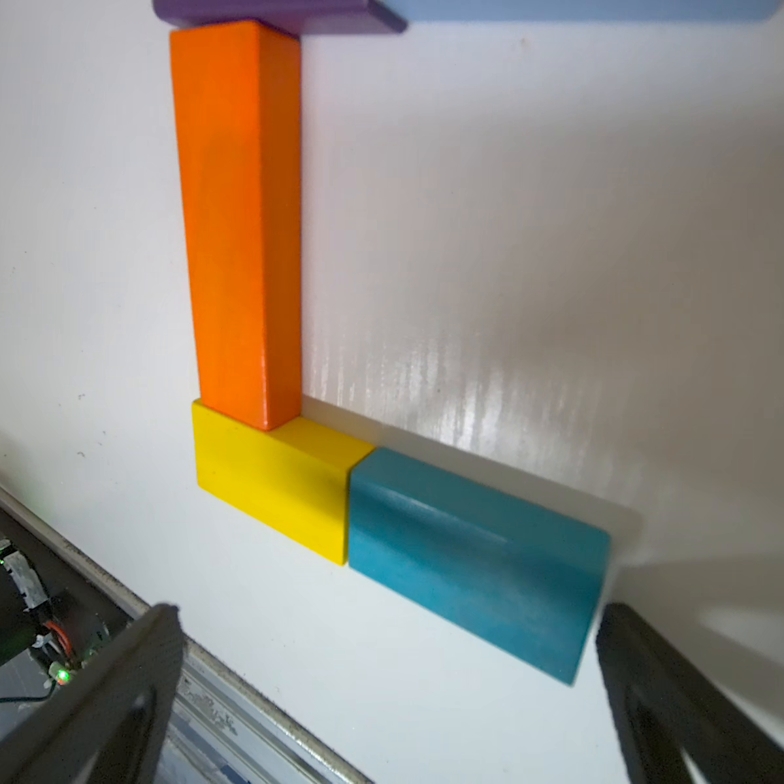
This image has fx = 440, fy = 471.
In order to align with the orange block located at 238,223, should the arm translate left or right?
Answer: Left
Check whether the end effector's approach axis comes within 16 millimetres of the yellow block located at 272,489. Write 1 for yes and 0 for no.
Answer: 0
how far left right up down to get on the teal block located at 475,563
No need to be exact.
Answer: 21 millimetres right, 10 millimetres up
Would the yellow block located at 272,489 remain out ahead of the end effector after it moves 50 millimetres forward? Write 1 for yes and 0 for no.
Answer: 0
